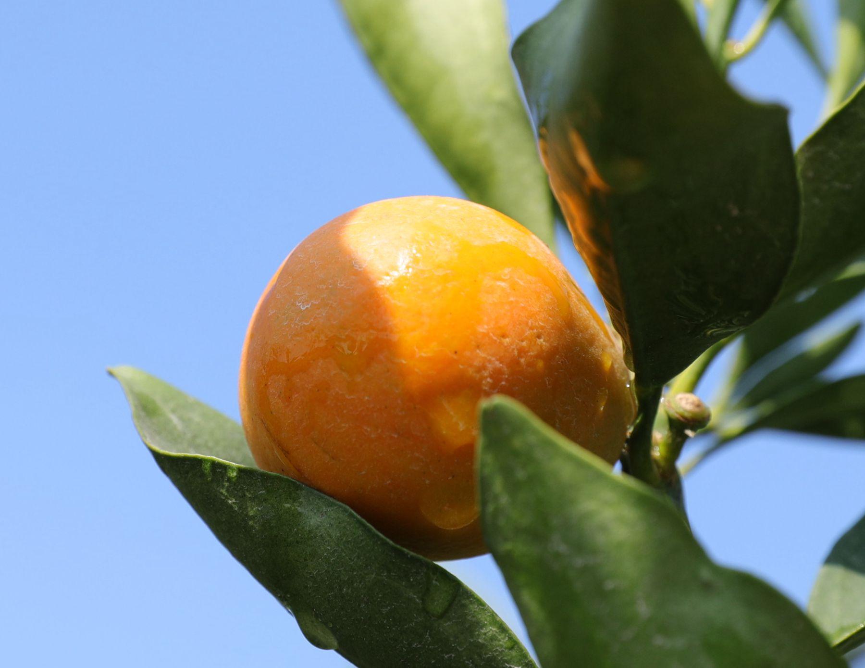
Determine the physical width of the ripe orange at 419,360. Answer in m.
About 0.035 m.
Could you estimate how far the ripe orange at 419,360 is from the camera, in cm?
I'd estimate 13.7 cm.
